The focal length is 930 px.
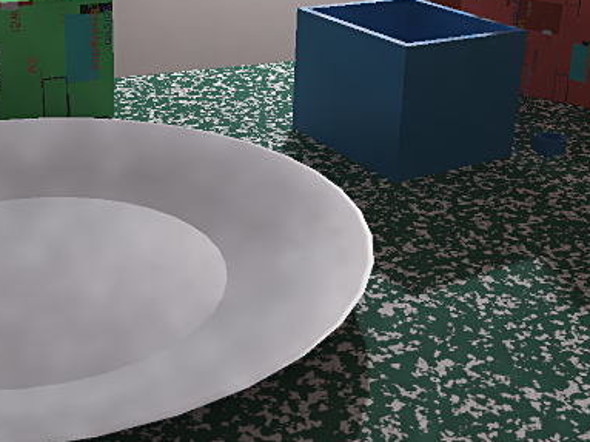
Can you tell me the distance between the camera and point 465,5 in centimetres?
59.6

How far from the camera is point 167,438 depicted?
273 millimetres

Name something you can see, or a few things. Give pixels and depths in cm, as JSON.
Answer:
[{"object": "plate", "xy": [5, 285], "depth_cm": 33.9}, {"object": "bin", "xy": [407, 85], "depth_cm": 43.4}, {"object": "nut", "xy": [550, 143], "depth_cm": 49.3}, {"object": "box", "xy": [16, 56], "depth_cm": 48.3}]

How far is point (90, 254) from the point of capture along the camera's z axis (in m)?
0.364

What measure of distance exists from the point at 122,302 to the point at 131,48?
0.674m

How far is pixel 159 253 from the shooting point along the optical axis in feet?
1.205

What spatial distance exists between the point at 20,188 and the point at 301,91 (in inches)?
6.53

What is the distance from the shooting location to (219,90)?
581 mm

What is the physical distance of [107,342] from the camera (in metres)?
0.309

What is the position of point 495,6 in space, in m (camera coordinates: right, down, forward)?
(0.128, -0.137, 0.586)

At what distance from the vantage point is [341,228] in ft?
1.168

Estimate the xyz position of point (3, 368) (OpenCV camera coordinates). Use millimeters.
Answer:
(-90, 45, 293)

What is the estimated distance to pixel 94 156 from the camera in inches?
17.02
